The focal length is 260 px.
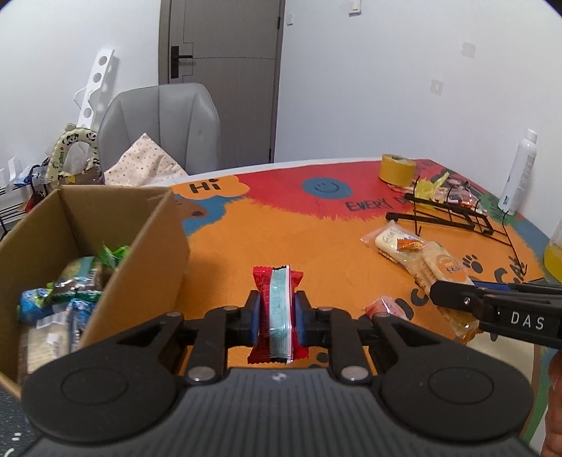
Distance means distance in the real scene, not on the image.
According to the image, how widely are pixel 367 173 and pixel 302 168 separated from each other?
0.510 feet

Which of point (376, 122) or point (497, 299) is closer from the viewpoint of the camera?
point (497, 299)

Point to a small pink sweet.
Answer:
[385,306]

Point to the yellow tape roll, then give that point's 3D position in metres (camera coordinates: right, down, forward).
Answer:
(397,171), at (0.253, -0.135, 0.506)

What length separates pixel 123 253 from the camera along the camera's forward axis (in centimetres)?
24.1

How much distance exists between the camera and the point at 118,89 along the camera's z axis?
1.317m

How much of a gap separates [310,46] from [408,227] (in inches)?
58.18

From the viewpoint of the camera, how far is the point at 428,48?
0.661m

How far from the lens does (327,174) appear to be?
53.7 centimetres

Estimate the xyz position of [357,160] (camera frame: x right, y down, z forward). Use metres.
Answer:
(0.204, -0.191, 0.637)

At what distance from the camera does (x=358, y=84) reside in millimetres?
1070

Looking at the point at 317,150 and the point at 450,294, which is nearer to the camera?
the point at 450,294

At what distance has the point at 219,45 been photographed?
1445 mm

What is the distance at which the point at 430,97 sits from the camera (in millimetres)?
747

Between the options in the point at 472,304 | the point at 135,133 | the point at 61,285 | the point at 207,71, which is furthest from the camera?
the point at 207,71

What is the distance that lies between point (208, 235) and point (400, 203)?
1.153 ft

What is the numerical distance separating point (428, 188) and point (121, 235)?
51.9 cm

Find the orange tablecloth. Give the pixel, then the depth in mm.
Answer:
(316, 253), 324 mm

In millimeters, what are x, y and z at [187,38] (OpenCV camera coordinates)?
(-619, -1325, 1321)

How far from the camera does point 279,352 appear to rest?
4.58 inches
